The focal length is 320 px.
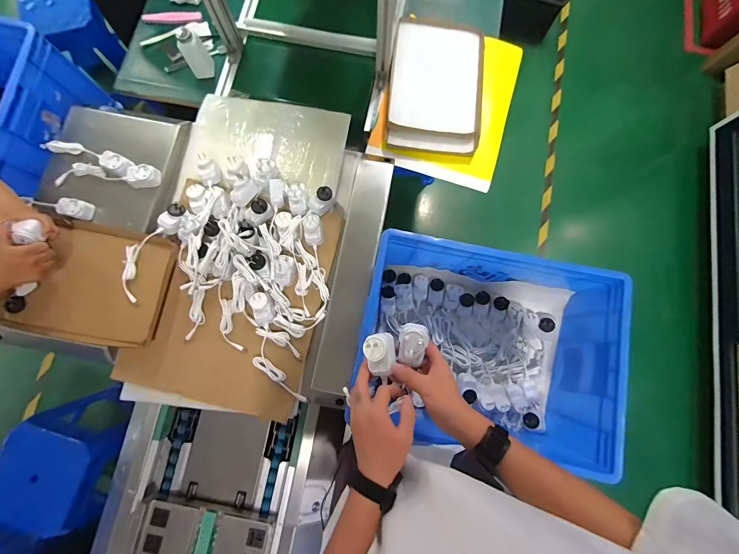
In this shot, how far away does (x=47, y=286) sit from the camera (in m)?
0.732

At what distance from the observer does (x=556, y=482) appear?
1.416 feet

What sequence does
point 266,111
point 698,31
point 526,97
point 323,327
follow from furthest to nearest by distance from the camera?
point 698,31, point 526,97, point 266,111, point 323,327

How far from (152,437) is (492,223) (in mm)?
1621

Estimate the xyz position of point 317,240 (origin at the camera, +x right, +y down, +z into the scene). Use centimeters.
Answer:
(-12.8, -9.0, 79.5)

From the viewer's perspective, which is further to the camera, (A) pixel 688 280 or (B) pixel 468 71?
(A) pixel 688 280

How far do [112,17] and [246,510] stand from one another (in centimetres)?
153.9

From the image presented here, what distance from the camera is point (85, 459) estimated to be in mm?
1063

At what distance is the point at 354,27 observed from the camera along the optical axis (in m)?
1.175

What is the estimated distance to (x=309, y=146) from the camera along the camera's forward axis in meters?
0.846

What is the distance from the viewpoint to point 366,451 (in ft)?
1.517

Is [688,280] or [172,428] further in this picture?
[688,280]

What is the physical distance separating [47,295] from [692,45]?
3122mm

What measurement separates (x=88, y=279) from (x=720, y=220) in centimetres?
246.0

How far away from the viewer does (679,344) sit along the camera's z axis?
1.751 meters

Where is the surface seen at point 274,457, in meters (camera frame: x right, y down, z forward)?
(-0.260, 0.496, 0.888)

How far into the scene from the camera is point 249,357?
0.754m

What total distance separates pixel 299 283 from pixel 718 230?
196.6 cm

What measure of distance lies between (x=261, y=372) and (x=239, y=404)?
80mm

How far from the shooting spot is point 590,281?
2.547 ft

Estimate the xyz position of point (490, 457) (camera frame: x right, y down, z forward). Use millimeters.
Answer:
(173, 257, 461)

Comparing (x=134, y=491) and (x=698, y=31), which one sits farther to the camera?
(x=698, y=31)

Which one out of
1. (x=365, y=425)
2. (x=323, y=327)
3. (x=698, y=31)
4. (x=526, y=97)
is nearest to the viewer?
(x=365, y=425)
